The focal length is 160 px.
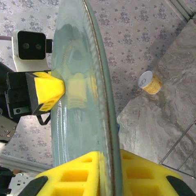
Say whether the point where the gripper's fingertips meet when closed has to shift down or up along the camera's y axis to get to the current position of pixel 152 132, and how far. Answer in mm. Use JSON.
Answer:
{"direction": "down", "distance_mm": 85}

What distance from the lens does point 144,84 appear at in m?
0.613

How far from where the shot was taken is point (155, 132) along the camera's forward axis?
545mm

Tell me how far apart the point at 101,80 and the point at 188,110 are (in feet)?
1.626

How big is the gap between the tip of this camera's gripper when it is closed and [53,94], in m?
0.130

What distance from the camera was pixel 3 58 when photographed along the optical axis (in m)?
0.608

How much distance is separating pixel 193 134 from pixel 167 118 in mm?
105

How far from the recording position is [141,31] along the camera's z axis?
0.686m

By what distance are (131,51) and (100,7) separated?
8.71 inches

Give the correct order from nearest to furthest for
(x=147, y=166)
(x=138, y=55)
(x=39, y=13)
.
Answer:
(x=147, y=166), (x=39, y=13), (x=138, y=55)

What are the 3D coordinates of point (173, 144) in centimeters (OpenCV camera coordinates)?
(22.6, 14.0, 46.5)

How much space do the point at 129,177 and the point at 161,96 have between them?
1.884 feet

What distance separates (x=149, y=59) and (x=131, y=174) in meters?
0.751

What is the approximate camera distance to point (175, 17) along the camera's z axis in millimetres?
692

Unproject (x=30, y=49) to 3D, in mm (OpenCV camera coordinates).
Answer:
(-102, -74, 246)

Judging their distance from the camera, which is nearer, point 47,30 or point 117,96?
point 47,30

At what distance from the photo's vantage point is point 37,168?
0.828 meters

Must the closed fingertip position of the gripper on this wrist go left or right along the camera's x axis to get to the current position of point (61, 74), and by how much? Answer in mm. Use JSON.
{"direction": "left", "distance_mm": 49}

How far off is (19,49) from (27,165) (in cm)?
75.0

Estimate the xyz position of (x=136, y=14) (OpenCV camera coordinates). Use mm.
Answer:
(158, -348, 650)

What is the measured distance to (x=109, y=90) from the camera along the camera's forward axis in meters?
0.063

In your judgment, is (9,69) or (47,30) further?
(47,30)

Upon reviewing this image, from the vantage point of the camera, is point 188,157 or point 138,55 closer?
point 188,157

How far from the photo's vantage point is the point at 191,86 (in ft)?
1.645

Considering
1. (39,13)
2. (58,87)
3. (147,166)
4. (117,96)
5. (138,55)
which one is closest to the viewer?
(147,166)

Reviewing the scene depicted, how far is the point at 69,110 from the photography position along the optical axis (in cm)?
18.9

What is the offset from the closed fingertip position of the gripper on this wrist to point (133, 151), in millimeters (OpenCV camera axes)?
(128, 162, 495)
